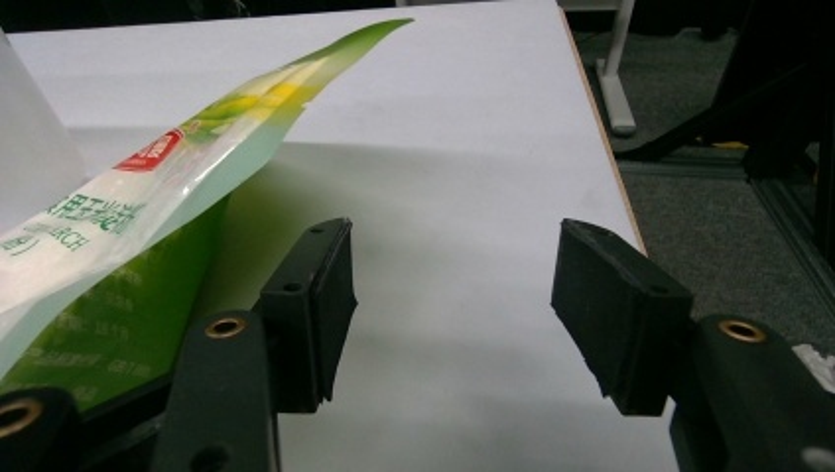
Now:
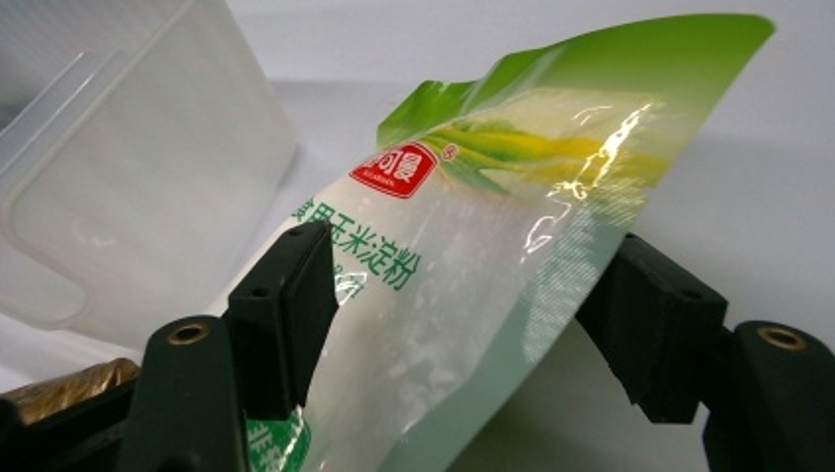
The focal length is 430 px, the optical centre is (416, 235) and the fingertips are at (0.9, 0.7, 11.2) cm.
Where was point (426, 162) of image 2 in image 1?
[174, 138]
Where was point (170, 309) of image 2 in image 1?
out of view
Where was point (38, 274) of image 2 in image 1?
out of view
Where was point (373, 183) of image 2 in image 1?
[129, 167]
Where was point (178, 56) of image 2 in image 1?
out of view
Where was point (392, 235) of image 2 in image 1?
[133, 199]
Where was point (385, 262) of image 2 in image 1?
[117, 220]
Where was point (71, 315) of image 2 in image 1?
out of view
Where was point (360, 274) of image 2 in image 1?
[90, 233]
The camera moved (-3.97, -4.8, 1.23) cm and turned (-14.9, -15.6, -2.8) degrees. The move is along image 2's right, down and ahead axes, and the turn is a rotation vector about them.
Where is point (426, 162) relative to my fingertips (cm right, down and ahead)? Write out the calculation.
Same point in image 1: (174, 138)
Lens distortion: small
Without the rotation = (174, 138) rotated by (14.9, 15.6, 2.8) degrees = (303, 19)
Parallax in y = 19 - 162 = -143 px
Pixels from centre = 19 - 235 = -216 px
Depth = (focal length · move down - pixels from centre · move ahead) / parallax = (430 · (-4.8) - (-216) · 1.23) / (-143) = (-2064 - (-265.68)) / (-143) = -1798.32 / (-143) = 12.6 cm
Right of the camera = (x - centre x) · depth / focal length = (426 - 416) · 12.6 / 430 = 0.3 cm
Down from the camera = (y - centre y) · depth / focal length = (162 - 235) · 12.6 / 430 = -2.1 cm
Offset = (right, down, depth) - fingertips = (0.3, -2.1, 12.6) - (0.9, 0.7, 11.2) = (-0.6, -2.8, 1.4) cm
Is that point where the fingertips would close? no
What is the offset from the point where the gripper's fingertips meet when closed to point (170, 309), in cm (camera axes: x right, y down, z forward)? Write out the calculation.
Same point in image 1: out of view, so can't triangulate
Depth by eye ≈ 16.6 cm
Right of the camera = (x - centre x) · depth / focal length = (170 - 416) · 16.6 / 430 = -9.5 cm
Down from the camera = (y - centre y) · depth / focal length = (309 - 235) · 16.6 / 430 = 2.9 cm
Offset = (right, down, depth) - fingertips = (-9.5, 2.9, 16.6) - (0.9, 0.7, 11.2) = (-10.4, 2.2, 5.4) cm
Is that point where the fingertips would close? no
